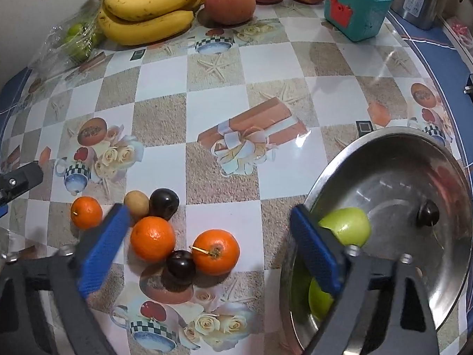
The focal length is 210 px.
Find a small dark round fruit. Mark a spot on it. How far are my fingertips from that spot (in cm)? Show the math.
Where the fingertips would meet: at (209, 206), depth ≈ 12.9 cm
Small dark round fruit: at (164, 201), depth ≈ 17.6 cm
Forward = object depth - fingertip depth = 17.6 - 12.9 = 4.7 cm
Right of the fingertips ≈ -3.7 cm
Down from the fingertips ≈ 0.9 cm
Total distance = sqrt(forward^2 + right^2 + down^2) = sqrt(4.7^2 + (-3.7)^2 + 0.9^2) = 6.0 cm
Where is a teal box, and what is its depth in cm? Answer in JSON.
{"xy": [358, 13], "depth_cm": 17.5}
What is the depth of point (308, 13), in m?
0.255
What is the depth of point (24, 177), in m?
0.115
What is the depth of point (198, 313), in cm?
14.7
